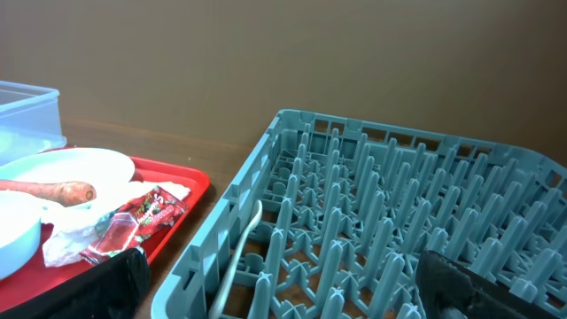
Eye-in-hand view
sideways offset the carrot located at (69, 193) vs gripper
0.267 meters to the left
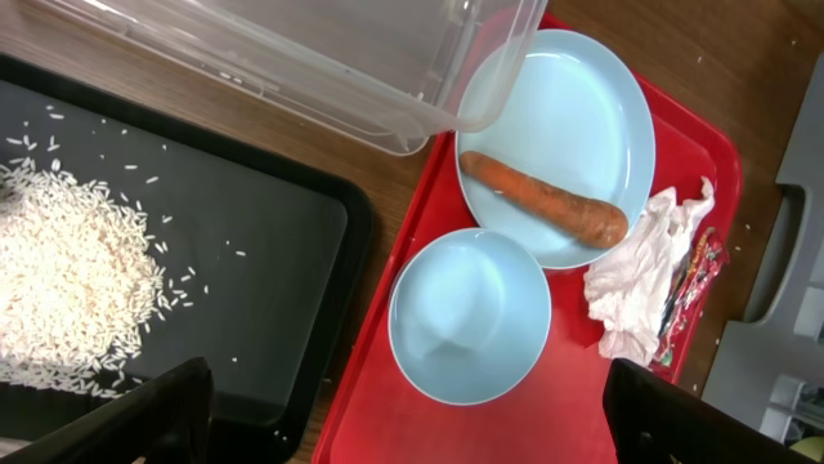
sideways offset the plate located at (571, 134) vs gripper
0.131 meters to the right
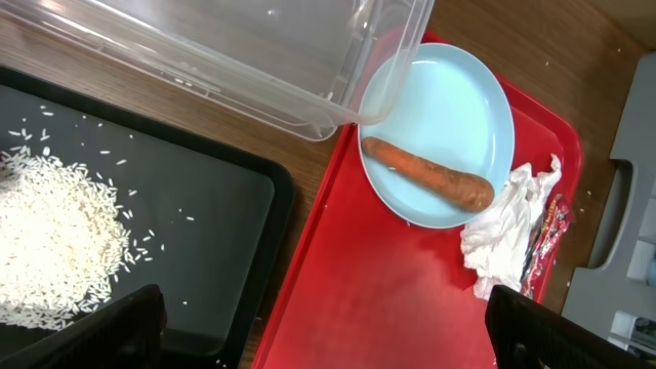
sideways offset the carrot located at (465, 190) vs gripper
0.133 meters to the right
